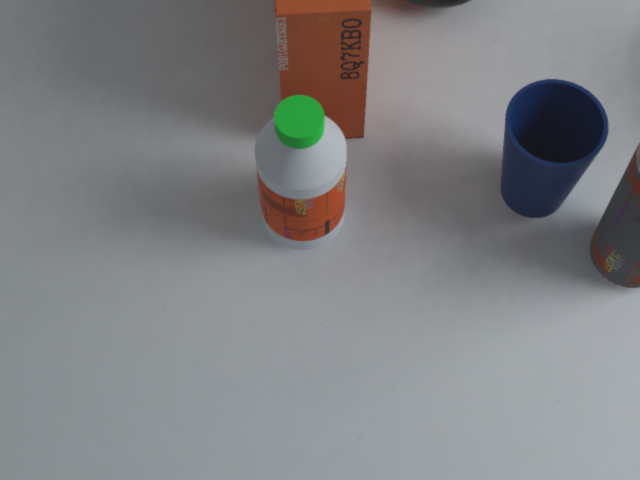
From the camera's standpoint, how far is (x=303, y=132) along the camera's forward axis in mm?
648

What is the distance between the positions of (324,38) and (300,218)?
11.6cm

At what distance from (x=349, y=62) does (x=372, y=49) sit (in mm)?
126

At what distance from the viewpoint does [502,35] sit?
832 millimetres

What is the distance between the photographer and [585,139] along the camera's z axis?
72.4 centimetres

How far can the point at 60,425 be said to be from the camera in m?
0.703

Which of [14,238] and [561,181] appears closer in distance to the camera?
[561,181]

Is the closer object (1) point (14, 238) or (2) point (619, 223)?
(2) point (619, 223)

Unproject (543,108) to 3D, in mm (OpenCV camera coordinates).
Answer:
(149, -87, 728)

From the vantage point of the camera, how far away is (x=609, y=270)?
72.8cm

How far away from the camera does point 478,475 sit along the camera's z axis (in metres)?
0.687

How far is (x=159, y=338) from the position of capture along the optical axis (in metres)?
0.728

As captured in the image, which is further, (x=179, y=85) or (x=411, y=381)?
(x=179, y=85)

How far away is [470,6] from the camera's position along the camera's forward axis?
84.4 cm

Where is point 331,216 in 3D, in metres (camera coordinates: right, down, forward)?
(0.008, -0.016, 0.725)

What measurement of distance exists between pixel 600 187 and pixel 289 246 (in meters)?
0.225

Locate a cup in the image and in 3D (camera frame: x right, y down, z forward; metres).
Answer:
(550, 136), at (0.158, -0.071, 0.752)

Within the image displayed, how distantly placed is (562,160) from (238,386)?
10.73 inches
